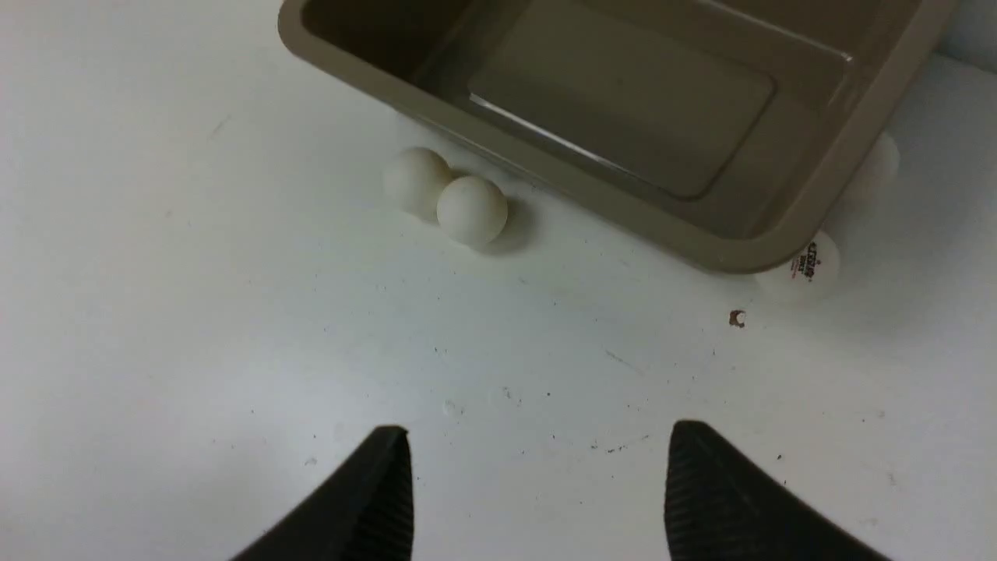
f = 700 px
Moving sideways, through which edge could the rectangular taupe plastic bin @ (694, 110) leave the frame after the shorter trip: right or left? right
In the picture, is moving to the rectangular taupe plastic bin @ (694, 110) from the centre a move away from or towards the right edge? towards
